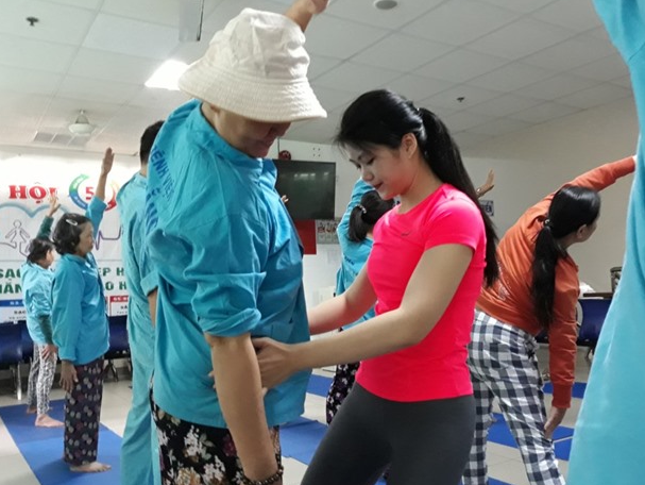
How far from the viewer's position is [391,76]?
19.7 feet

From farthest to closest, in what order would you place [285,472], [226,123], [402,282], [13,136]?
1. [13,136]
2. [285,472]
3. [402,282]
4. [226,123]

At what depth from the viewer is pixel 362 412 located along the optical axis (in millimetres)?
1311

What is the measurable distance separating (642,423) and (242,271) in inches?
23.5

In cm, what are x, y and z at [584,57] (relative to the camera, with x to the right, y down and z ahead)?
(260, -182, 561)

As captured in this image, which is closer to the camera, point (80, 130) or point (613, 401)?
point (613, 401)

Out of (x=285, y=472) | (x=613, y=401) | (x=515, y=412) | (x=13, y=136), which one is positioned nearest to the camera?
(x=613, y=401)

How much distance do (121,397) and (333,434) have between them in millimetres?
5307

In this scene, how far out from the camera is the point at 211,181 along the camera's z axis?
36.4 inches

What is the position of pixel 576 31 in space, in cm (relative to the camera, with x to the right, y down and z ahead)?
(222, -184, 497)

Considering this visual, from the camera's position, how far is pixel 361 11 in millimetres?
4474

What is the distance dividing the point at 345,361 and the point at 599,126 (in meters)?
7.63

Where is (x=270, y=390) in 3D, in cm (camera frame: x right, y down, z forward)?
(-10, 27, 105)

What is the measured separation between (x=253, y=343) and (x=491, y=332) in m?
1.54

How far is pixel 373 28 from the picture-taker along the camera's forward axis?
15.7ft

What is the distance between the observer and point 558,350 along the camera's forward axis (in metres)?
2.25

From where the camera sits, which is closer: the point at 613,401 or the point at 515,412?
the point at 613,401

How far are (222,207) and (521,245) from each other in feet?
5.69

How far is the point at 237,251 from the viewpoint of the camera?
913 millimetres

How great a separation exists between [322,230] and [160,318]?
25.6 feet

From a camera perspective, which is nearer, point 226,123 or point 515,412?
point 226,123

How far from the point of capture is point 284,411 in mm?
1076

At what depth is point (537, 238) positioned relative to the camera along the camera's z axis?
2.25 m
